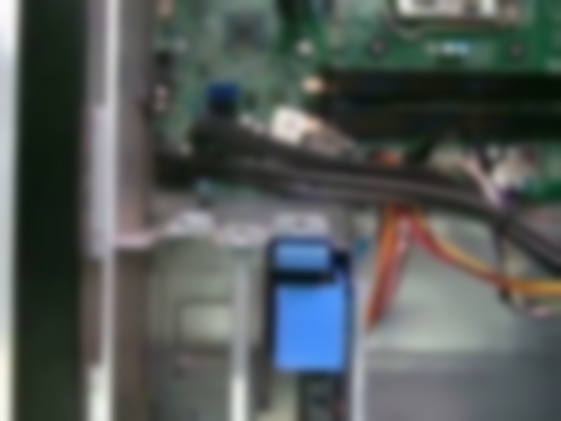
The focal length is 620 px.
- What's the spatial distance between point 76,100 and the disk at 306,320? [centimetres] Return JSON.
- {"result_cm": 9.4}
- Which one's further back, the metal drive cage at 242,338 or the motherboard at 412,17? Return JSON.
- {"result": "motherboard"}
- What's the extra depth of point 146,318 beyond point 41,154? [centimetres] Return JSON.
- {"result_cm": 16.7}
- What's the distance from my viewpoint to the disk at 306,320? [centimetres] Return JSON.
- {"result_cm": 19.1}
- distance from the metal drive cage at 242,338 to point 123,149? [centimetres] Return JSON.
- {"result_cm": 12.3}
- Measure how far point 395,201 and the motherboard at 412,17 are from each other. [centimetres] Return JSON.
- {"result_cm": 11.8}
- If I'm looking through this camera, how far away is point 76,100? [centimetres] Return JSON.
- {"result_cm": 17.6}
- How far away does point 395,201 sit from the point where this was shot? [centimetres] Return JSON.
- {"result_cm": 26.5}
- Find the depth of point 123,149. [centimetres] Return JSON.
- {"result_cm": 27.9}
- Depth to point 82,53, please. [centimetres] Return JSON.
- {"result_cm": 17.7}
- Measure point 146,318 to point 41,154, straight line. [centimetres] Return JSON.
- {"result_cm": 18.4}
